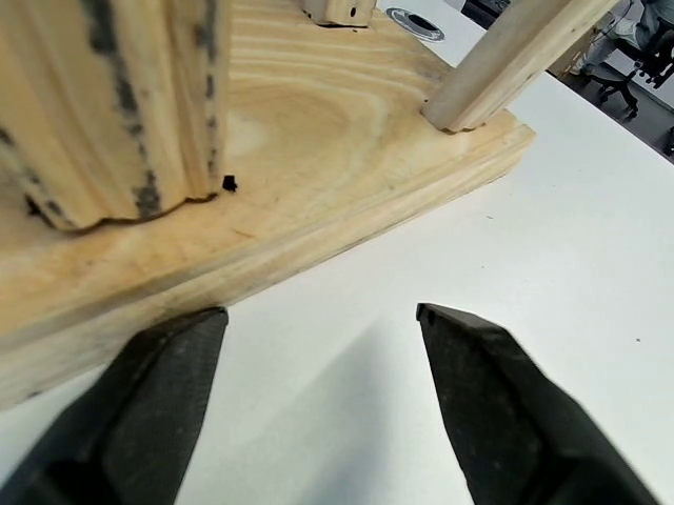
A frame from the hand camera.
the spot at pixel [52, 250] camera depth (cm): 7.5
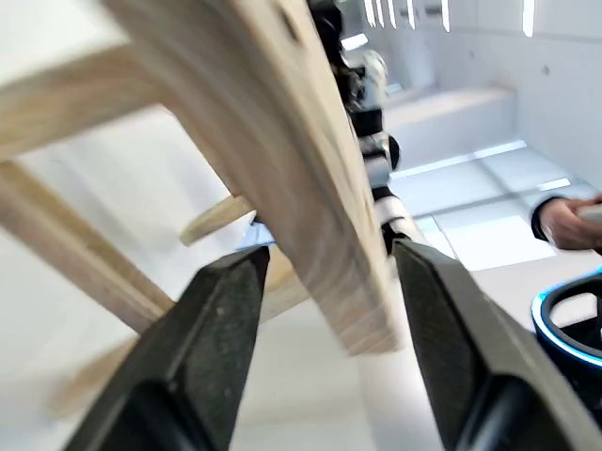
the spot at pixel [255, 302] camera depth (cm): 8.4
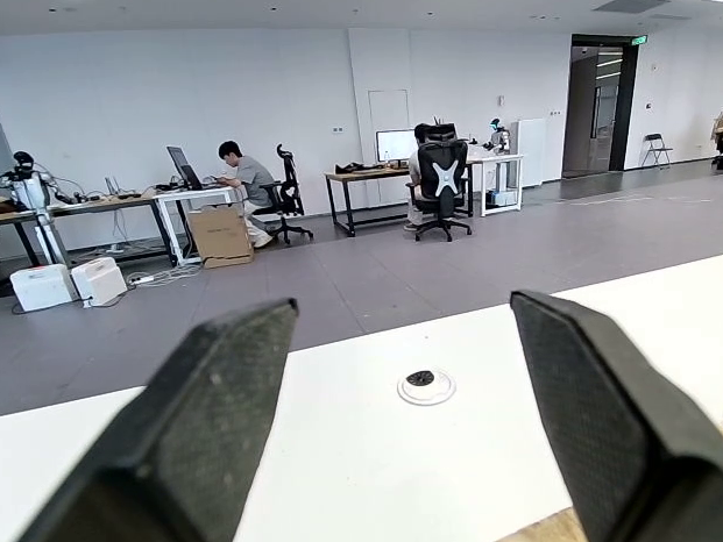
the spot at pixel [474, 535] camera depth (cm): 21.9
